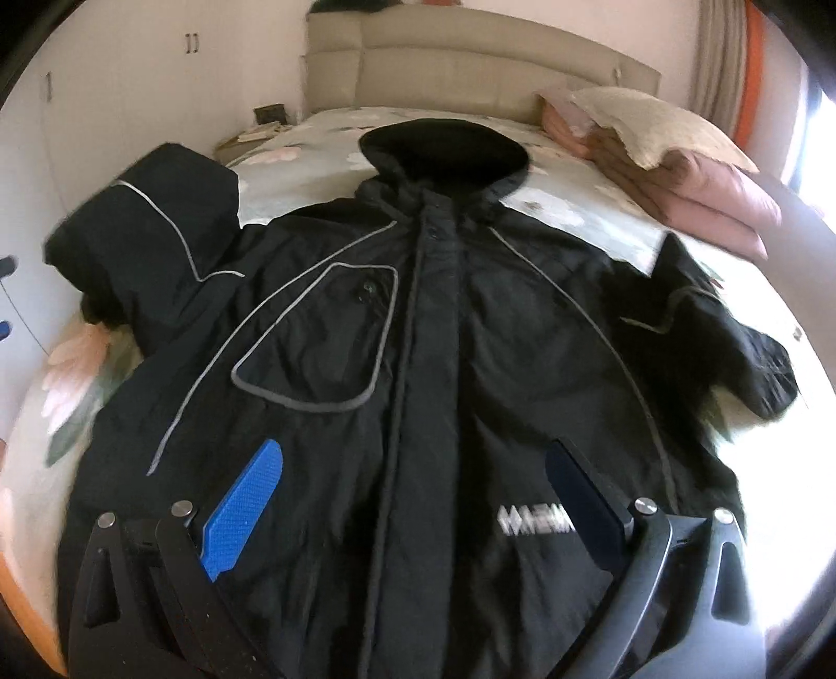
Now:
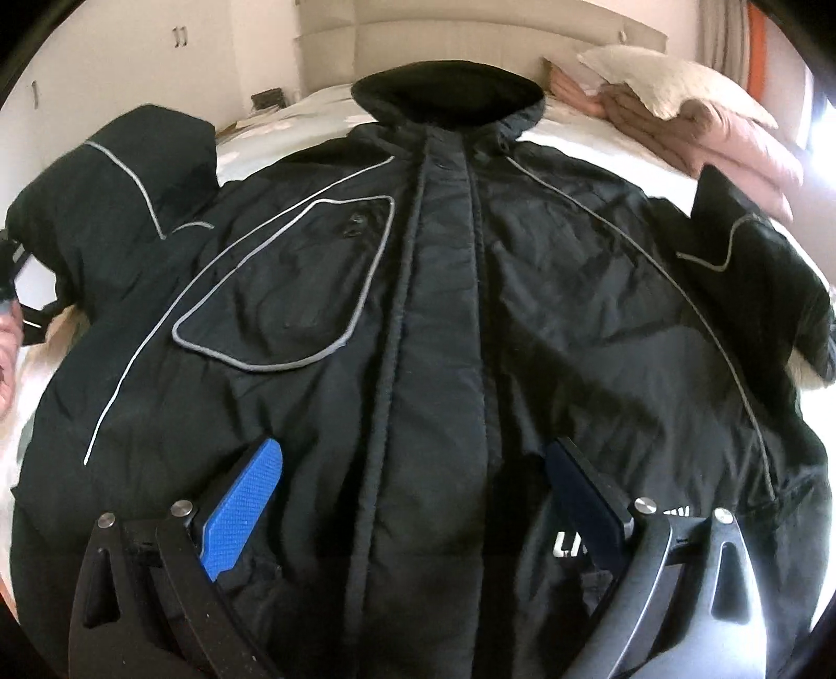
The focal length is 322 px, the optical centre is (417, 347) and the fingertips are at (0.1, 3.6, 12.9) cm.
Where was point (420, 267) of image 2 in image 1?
[417, 337]
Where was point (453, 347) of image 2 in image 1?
[439, 402]
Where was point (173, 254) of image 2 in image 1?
[213, 299]
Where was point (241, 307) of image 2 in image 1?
[284, 358]
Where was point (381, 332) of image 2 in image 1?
[392, 390]
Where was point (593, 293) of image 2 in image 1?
[541, 359]
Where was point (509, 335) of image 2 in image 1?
[477, 394]
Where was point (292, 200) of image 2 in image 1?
[311, 257]
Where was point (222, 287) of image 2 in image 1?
[266, 339]
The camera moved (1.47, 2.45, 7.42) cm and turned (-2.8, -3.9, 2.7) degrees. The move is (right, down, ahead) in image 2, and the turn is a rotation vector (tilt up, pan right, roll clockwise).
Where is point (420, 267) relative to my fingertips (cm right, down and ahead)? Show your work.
Match in image 1: (417, 337)
Lens distortion: small
Corrected for the turn = (417, 337) rotated by (2.8, 3.9, -2.7) degrees = (438, 321)
Parallax in y = 321 − 267 = 54 px
Pixels from centre = 321 − 347 = -26 px
Depth = (focal length × move down − pixels from centre × move ahead) ÷ parallax = (322 × 2.45 − (-26) × 7.42) ÷ 54 = (788.9 − (-192.92)) ÷ 54 = 981.82 ÷ 54 = 18.2 cm
Right of the camera ≈ 0.2 cm
Down from the camera ≈ -4.7 cm
From the fingertips = (right, down, depth) − fingertips = (0.2, -4.7, 18.2) − (0.1, 3.6, 12.9) = (0.1, -8.3, 5.3) cm
Is that point where the fingertips would close? no
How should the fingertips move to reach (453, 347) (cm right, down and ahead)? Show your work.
Match in image 1: (439, 402)
Lens distortion: small
Corrected for the turn = (439, 402) rotated by (2.8, 3.9, -2.7) degrees = (463, 385)
Parallax in y = 385 − 347 = 38 px
Pixels from centre = 385 − 347 = 38 px
Depth = (focal length × move down − pixels from centre × move ahead) ÷ parallax = (322 × 2.45 − 38 × 7.42) ÷ 38 = (788.9 − 281.96) ÷ 38 = 506.94 ÷ 38 = 13.3 cm
Right of the camera = (x − centre x) × depth ÷ focal length = (453 − 417) × 13.3 ÷ 322 = 1.5 cm
Down from the camera = (y − centre y) × depth ÷ focal length = (347 − 347) × 13.3 ÷ 322 = 0.0 cm
From the fingertips = (right, down, depth) − fingertips = (1.5, 0.0, 13.3) − (0.1, 3.6, 12.9) = (1.4, -3.6, 0.4) cm
Is that point where the fingertips would close? no
